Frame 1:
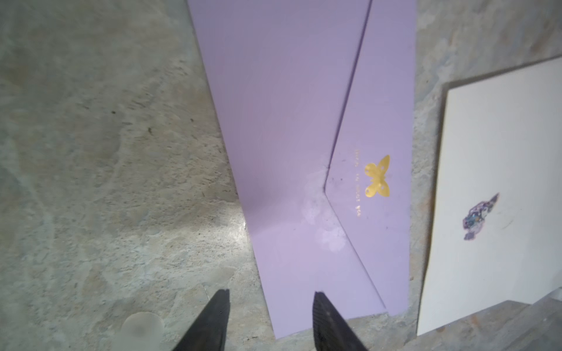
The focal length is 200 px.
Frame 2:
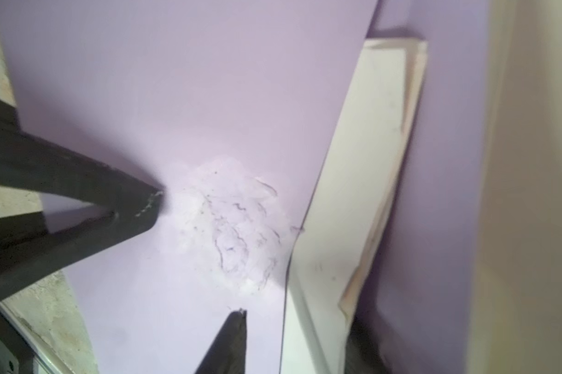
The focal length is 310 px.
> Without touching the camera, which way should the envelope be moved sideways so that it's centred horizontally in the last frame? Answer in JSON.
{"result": "right"}
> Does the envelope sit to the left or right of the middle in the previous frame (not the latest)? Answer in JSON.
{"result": "right"}
